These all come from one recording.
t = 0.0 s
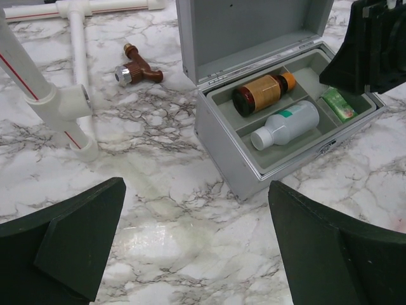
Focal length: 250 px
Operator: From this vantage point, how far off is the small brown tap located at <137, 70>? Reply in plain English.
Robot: Approximately 47.7 cm.
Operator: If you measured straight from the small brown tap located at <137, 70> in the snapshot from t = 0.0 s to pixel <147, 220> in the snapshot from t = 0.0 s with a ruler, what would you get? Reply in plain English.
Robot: approx 28.3 cm
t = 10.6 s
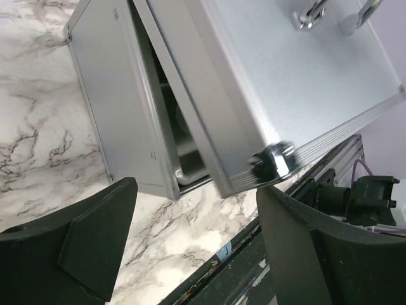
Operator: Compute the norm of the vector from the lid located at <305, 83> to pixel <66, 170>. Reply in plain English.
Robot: Approximately 21.3 cm.
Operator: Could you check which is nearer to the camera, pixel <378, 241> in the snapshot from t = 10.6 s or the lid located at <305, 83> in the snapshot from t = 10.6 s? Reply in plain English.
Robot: Pixel <378, 241> in the snapshot from t = 10.6 s, it seems.
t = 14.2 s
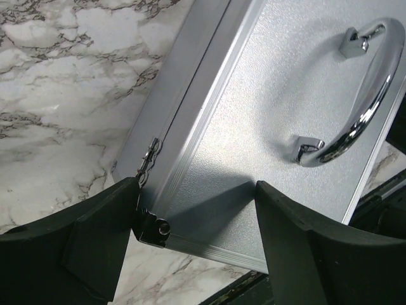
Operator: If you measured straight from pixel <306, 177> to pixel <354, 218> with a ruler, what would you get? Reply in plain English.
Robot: Around 38.1 cm, point to point.
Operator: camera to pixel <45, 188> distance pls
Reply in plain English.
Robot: About 24.3 cm from the camera.
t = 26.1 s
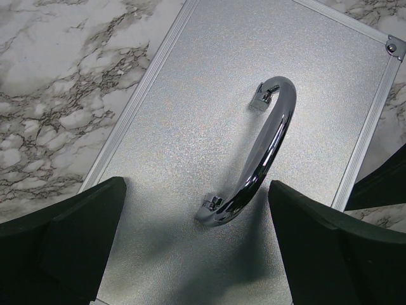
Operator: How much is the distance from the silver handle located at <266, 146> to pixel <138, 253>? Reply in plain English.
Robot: About 9.8 cm, straight-line.
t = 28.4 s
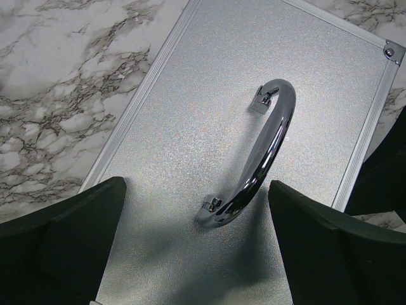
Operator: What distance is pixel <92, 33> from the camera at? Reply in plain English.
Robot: About 33.7 cm from the camera.
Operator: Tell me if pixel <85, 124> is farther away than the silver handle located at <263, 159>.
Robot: yes
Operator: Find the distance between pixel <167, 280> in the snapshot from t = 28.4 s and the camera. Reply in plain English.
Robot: The camera is 14.5 cm from pixel <167, 280> in the snapshot from t = 28.4 s.
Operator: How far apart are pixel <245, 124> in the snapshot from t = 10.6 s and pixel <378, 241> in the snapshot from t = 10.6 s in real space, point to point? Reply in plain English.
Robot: Roughly 6.3 cm in a straight line.
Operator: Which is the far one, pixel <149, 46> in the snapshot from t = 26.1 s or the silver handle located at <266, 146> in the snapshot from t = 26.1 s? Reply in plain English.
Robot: That would be pixel <149, 46> in the snapshot from t = 26.1 s.
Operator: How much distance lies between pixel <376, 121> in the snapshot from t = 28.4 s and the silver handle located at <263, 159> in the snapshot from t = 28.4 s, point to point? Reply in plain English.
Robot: I get 10.9 cm.
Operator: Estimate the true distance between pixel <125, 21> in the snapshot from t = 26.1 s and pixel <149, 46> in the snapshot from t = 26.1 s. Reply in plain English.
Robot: It's about 5.0 cm.
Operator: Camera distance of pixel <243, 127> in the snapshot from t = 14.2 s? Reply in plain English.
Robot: Estimated at 14.1 cm.
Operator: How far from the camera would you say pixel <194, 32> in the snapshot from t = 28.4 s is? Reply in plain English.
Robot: Approximately 17.2 cm.
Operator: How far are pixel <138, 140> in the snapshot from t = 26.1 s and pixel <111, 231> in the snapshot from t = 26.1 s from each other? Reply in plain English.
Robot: My estimate is 5.7 cm.
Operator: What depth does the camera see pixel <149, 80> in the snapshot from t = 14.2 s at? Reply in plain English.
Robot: I'd say 26.9 cm.
